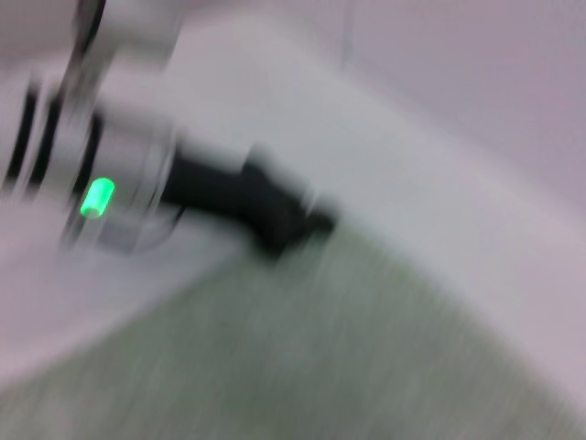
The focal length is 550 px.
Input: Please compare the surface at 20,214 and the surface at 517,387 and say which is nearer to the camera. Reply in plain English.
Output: Should be the surface at 517,387.
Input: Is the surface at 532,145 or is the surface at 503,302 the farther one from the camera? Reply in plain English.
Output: The surface at 532,145 is deeper.
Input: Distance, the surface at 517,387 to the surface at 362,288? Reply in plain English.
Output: Somewhere around 13.1 cm.
